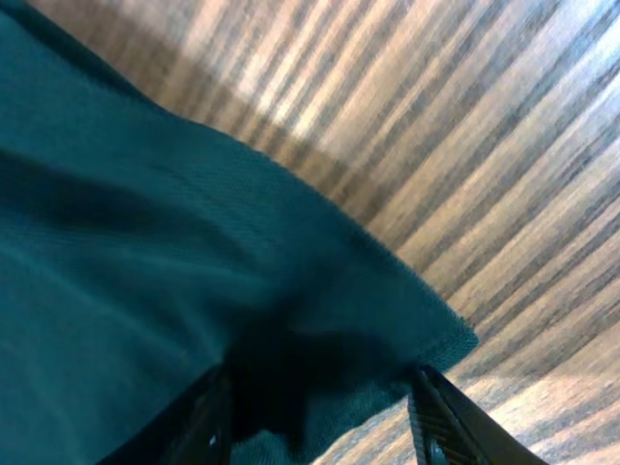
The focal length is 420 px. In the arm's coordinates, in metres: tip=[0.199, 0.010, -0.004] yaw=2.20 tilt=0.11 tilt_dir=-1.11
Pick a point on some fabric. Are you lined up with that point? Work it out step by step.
Fabric: at (137, 258)
Where the gripper would land: (332, 368)
Error right in the picture ≈ -0.046 m
Error up in the picture ≈ 0.026 m
Picture right, in the arm's axes = (cos(yaw), sin(yaw)) = (cos(2.20), sin(2.20)) = (-0.589, 0.808)
Picture up, in the arm's axes = (-sin(yaw), cos(yaw)) = (-0.808, -0.589)
Move = error right × picture right + error up × picture up = -0.046 × (-0.589, 0.808) + 0.026 × (-0.808, -0.589) = (0.006, -0.052) m
Target = tip + move = (0.199, 0.010) + (0.006, -0.052) = (0.205, -0.042) m
Length of the move = √(0.006² + (-0.052)²) = 0.052 m
Lined up (within 0.02 m)? 0.052 ≥ 0.02, so no
